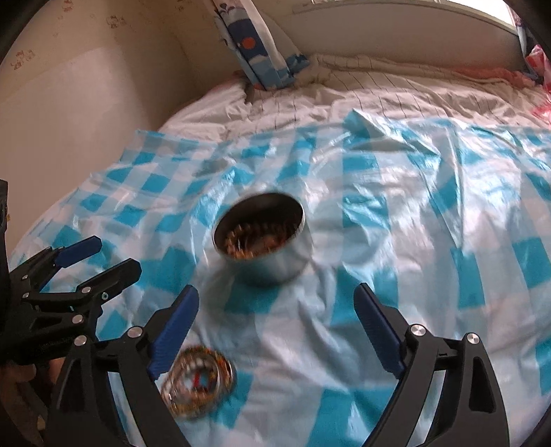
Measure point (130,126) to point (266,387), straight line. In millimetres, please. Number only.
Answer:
962
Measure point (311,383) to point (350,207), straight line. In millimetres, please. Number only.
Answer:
192
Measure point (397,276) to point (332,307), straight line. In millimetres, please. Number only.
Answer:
63
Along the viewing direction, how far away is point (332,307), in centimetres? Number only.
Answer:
16.7
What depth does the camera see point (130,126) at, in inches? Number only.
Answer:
26.6
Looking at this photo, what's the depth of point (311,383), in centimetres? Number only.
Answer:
12.4
